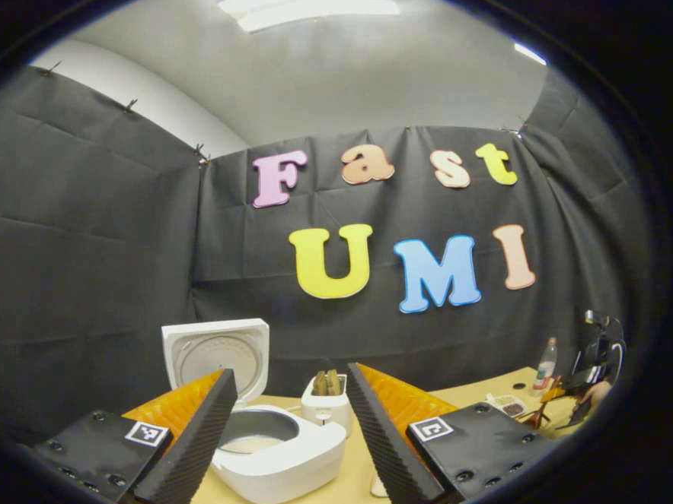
The front-to-back separation from the toaster at x=327, y=403 back to the spot at x=295, y=383 is 0.36 m.
From the spot at x=371, y=364 to the spot at x=145, y=408 it is 0.92 m.
The vector from the toaster at x=327, y=403 to the spot at x=295, y=383 has a length of 0.43 m.
In terms of distance to the camera, between the spot at x=145, y=408 and the spot at x=371, y=364 the larger belongs to the spot at x=371, y=364.
The photo places the spot at x=332, y=264 at a depth of 0.99 m.
